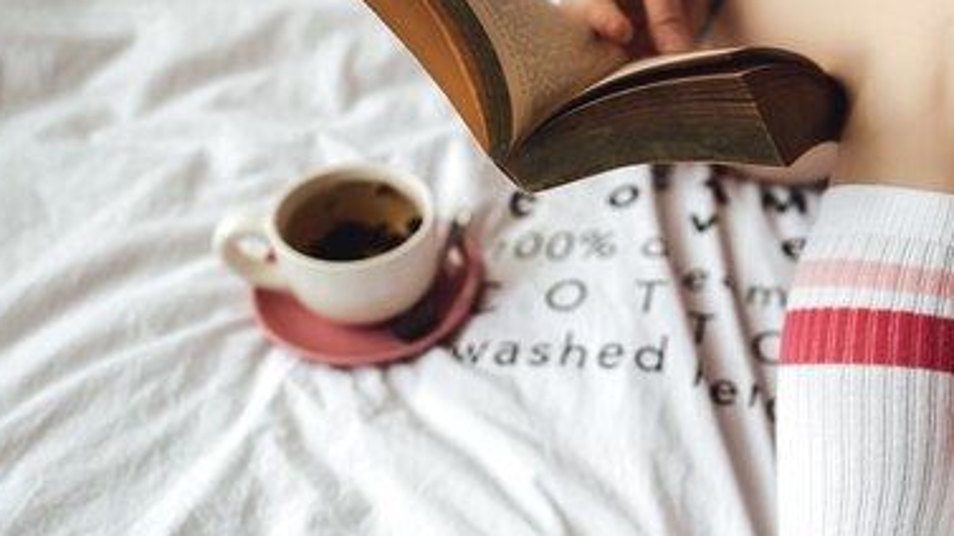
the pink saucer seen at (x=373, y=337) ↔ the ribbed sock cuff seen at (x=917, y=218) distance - 11.5 inches
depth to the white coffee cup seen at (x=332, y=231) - 27.6 inches
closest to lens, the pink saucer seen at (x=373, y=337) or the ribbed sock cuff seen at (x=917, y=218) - the ribbed sock cuff
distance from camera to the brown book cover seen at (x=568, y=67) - 23.9 inches
